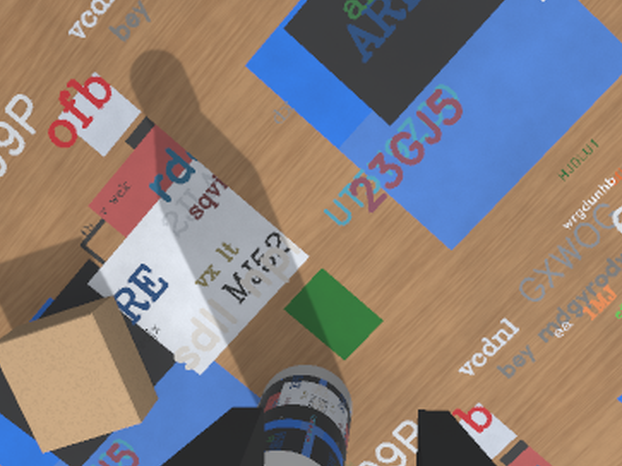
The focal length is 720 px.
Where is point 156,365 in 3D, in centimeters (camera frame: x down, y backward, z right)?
(8.6, -47.9, -9.8)

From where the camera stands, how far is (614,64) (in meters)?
0.40

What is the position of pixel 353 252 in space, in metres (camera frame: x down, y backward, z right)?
(0.012, -0.445, 0.027)

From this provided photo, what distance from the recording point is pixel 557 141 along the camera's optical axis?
0.41 metres

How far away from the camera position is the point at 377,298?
17.72 inches

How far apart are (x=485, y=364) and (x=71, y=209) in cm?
27.6

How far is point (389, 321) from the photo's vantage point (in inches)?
17.82

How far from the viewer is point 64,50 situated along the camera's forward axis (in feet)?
1.43

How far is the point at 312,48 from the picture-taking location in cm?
41.8

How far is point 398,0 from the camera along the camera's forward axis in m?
0.41

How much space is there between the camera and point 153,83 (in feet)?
1.43
